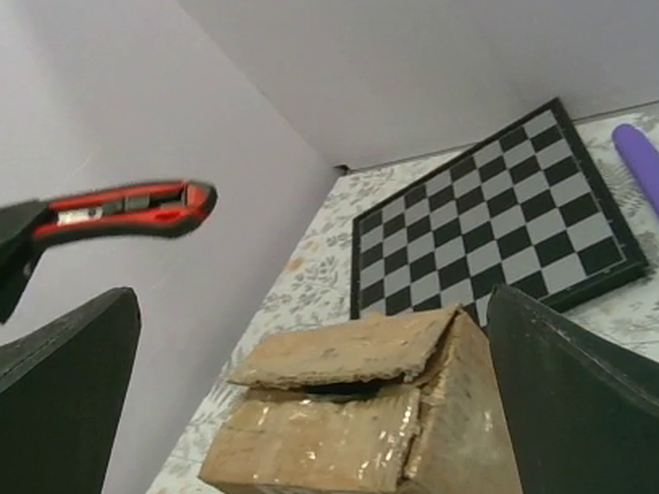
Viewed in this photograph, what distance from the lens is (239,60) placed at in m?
1.002

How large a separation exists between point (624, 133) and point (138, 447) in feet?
2.347

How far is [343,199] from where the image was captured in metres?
1.009

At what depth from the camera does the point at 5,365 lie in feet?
0.314

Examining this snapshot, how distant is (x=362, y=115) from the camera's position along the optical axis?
0.972 meters

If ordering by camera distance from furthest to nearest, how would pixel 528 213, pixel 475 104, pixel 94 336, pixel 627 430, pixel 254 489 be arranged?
1. pixel 475 104
2. pixel 528 213
3. pixel 254 489
4. pixel 94 336
5. pixel 627 430

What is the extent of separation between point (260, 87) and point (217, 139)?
0.411ft

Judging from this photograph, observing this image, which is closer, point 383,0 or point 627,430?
point 627,430

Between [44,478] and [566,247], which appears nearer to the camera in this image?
[44,478]

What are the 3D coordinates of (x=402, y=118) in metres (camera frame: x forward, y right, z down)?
(0.932, 0.108, -0.190)

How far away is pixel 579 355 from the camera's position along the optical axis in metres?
0.103

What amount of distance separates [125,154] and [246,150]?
20.5cm

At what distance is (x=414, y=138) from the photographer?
0.957m

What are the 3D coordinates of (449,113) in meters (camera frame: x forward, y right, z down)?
(0.882, 0.168, -0.186)

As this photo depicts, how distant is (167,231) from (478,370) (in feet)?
0.685

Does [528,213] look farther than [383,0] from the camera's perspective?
No

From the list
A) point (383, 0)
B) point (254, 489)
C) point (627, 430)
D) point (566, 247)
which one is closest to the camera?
point (627, 430)

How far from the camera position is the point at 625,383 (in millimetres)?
92

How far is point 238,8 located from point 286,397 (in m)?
0.686

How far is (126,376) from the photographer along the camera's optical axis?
0.142m

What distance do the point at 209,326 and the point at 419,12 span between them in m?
0.531

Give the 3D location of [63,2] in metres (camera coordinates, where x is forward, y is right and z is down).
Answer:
(0.833, -0.359, -0.330)

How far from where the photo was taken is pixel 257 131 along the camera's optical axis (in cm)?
103.1
